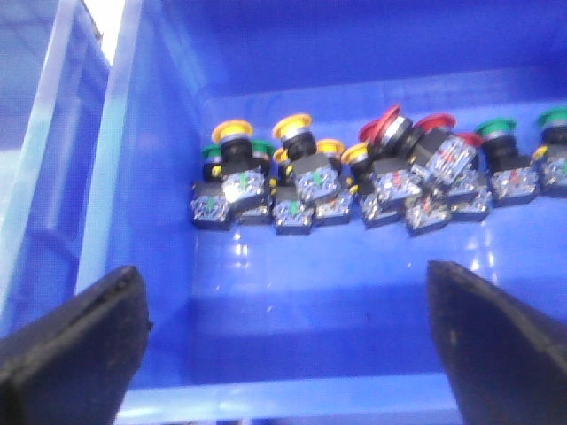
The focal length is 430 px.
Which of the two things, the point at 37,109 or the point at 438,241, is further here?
the point at 438,241

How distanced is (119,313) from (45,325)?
0.02 meters

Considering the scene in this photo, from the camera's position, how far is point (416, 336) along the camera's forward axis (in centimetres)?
36.3

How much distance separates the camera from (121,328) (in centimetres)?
9.0

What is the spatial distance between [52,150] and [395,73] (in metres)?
0.33

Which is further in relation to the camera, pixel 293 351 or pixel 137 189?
pixel 293 351

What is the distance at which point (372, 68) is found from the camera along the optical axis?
0.45 meters

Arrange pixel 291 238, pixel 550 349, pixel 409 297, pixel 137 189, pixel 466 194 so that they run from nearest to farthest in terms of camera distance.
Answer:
pixel 550 349 < pixel 137 189 < pixel 466 194 < pixel 409 297 < pixel 291 238

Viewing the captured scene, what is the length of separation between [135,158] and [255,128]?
0.18 meters

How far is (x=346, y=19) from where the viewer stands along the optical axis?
0.39 metres

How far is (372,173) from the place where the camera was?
37.6cm

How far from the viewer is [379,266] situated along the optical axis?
39.0 cm

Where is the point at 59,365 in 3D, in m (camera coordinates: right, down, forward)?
(-0.035, 0.027, 0.069)

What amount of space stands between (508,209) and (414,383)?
0.25 metres

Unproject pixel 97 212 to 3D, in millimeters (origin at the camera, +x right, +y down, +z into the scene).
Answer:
(-109, 12, 257)

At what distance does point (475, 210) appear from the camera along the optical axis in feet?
1.23

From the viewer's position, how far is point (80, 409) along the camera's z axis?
76 millimetres

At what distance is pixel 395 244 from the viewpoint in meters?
0.40

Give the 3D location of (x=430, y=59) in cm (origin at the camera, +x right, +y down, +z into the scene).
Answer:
(14.7, -13.4, 44.1)

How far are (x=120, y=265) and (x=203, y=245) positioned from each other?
0.500 feet

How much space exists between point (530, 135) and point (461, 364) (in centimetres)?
39.6

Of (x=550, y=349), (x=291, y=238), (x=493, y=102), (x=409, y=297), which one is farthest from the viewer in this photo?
(x=493, y=102)

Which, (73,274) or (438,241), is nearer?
(73,274)
